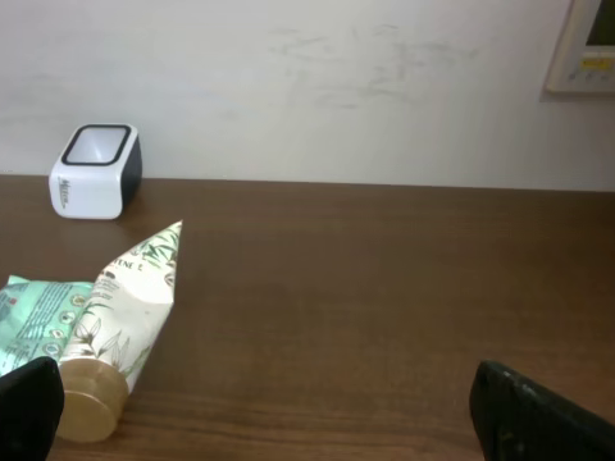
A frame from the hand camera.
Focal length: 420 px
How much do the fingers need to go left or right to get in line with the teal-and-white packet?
About 176 mm to the left.
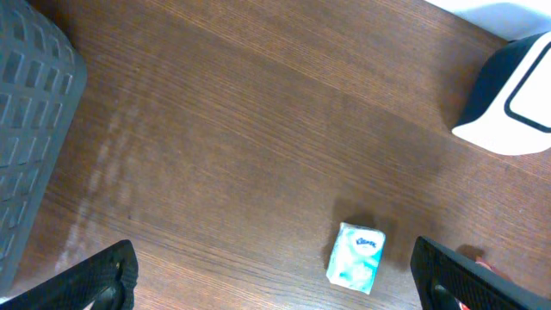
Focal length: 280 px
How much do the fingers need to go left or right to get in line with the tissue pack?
About 95 mm to the right.
